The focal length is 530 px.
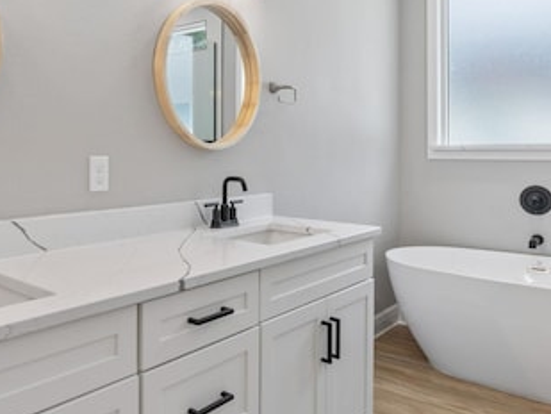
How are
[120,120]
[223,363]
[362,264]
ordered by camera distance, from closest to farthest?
[223,363] < [120,120] < [362,264]

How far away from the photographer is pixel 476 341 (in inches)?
111

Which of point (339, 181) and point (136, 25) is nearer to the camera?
point (136, 25)

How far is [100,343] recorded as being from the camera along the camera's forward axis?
111 cm

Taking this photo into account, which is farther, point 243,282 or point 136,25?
point 136,25

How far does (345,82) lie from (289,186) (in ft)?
2.67

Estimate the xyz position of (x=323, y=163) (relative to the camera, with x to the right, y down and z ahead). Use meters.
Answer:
(0.25, -0.24, 2.90)

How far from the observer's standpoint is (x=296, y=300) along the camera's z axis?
5.73ft

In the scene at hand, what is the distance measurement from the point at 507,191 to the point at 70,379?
3034 millimetres

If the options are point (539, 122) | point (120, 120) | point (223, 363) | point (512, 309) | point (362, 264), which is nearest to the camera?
point (223, 363)

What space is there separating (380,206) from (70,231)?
234cm

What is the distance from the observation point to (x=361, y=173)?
330 centimetres

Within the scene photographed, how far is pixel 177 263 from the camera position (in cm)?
146

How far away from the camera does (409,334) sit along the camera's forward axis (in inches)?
142

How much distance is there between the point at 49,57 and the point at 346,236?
1180mm

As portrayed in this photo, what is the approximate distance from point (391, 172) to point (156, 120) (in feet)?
7.11

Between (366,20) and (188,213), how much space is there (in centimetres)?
191

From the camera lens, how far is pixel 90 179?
1683 millimetres

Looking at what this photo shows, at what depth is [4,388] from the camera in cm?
94

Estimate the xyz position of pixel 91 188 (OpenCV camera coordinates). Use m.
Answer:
(-0.61, -0.06, 1.69)

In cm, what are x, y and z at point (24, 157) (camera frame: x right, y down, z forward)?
(-75, -14, 149)

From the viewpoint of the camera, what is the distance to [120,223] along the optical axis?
1767 millimetres

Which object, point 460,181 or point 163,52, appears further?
point 460,181
